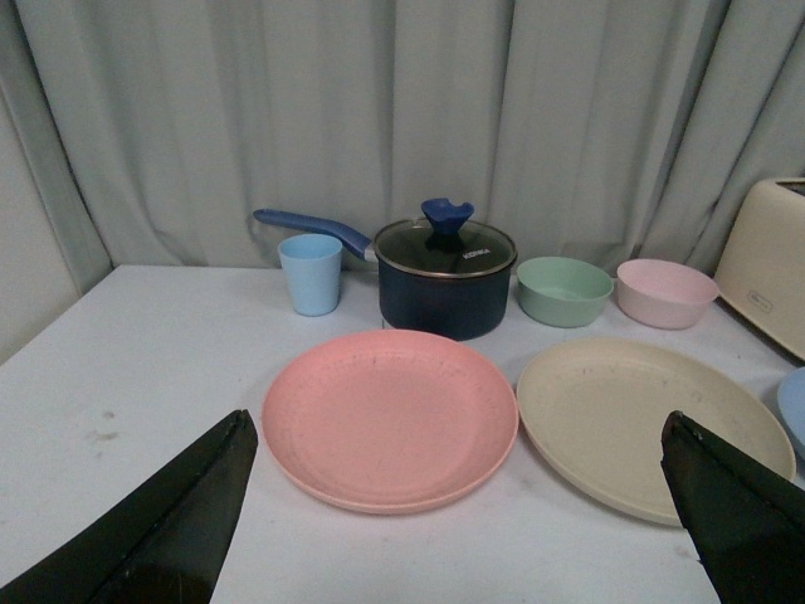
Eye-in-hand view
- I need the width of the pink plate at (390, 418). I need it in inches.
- The width across the pink plate at (390, 418) works out to 8.6in.
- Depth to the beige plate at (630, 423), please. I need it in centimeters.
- The camera is separated from the beige plate at (630, 423) by 46.1cm.
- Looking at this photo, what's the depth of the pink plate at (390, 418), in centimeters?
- The pink plate at (390, 418) has a depth from the camera of 46.4cm.
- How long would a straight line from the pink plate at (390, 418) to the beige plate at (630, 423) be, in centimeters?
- The actual distance between the pink plate at (390, 418) and the beige plate at (630, 423) is close to 22.2cm.
